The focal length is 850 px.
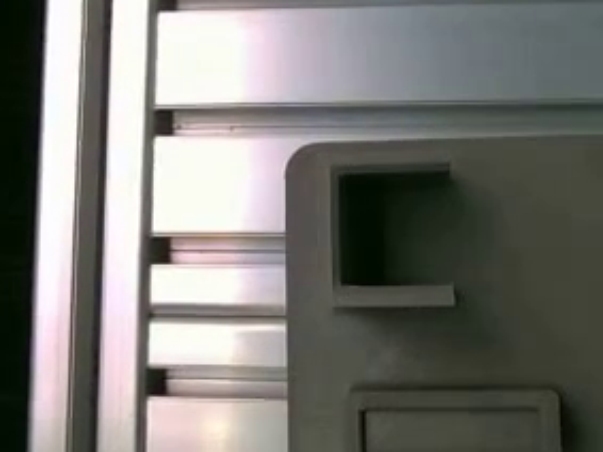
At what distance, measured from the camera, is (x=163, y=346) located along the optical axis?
257 millimetres

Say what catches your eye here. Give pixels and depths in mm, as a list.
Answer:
- small raised rectangular block [461, 423]: 243 mm

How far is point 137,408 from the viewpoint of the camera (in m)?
0.255

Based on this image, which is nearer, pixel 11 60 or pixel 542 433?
pixel 542 433

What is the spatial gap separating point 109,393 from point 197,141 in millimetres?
80

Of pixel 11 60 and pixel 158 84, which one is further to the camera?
pixel 11 60

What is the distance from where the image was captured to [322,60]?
0.255 meters

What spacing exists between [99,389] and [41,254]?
0.044 metres

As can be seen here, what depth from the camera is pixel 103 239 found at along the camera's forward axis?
0.852ft

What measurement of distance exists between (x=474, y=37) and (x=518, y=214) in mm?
55

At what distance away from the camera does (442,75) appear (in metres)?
0.250

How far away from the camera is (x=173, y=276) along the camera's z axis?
0.257 metres

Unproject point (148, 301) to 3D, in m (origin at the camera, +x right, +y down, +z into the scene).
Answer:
(-0.046, 0.023, 0.258)

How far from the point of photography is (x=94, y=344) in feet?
0.857

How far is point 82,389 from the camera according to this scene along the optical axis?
0.258 meters

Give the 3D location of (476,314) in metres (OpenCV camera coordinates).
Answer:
(0.051, 0.025, 0.244)

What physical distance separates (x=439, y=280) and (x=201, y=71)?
3.77 inches
